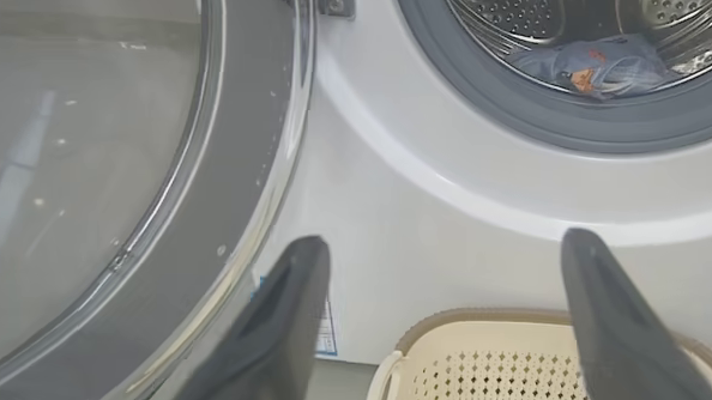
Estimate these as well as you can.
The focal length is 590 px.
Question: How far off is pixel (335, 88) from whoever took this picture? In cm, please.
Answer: 43.7 centimeters.

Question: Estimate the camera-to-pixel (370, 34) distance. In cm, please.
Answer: 41.5 centimeters.

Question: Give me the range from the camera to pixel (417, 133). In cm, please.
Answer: 45.6 centimeters.

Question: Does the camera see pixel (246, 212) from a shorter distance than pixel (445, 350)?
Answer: Yes.

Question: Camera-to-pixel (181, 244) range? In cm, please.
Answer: 28.2 centimeters.

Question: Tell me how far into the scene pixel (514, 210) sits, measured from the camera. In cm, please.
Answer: 47.8 centimeters.

